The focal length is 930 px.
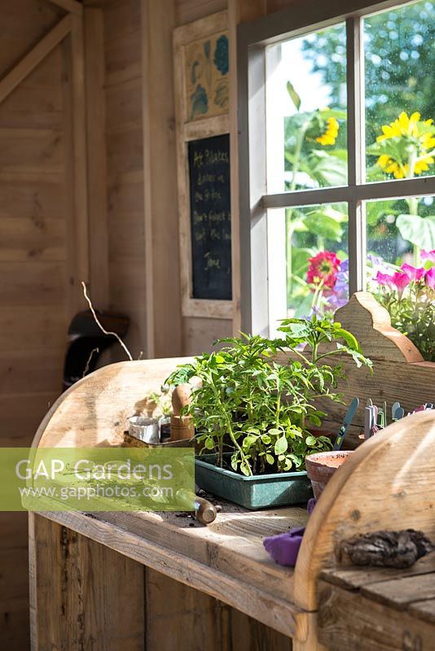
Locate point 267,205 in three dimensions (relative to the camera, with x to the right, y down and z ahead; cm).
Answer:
(15, -37, 283)

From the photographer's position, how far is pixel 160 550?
1766 millimetres

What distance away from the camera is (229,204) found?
3.04 m

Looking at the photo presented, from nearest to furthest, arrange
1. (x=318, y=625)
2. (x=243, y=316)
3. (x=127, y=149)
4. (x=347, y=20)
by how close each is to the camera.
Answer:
(x=318, y=625)
(x=347, y=20)
(x=243, y=316)
(x=127, y=149)

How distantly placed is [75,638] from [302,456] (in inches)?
33.4

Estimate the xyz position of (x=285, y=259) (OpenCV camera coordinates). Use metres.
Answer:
(0.21, -0.20, 2.82)

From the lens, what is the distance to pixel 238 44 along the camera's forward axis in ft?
9.25

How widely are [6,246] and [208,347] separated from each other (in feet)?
3.47

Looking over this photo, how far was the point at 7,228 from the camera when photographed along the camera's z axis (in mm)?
3730

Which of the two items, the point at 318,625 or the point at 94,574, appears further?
the point at 94,574

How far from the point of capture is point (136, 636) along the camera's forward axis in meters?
2.45

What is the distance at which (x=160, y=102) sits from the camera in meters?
3.24

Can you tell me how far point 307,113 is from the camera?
2.68 metres

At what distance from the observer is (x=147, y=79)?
3.21 meters

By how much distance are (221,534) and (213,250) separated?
157cm

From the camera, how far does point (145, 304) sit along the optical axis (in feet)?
11.5

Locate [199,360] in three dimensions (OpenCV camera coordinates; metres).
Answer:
(-0.04, 0.08, 2.01)

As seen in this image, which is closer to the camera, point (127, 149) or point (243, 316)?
point (243, 316)

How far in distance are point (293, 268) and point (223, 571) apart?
1.33m

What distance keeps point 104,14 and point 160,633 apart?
2.41 meters

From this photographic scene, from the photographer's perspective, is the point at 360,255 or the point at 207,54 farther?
the point at 207,54

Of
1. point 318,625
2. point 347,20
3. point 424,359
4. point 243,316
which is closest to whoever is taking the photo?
point 318,625

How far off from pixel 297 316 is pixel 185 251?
0.64 metres
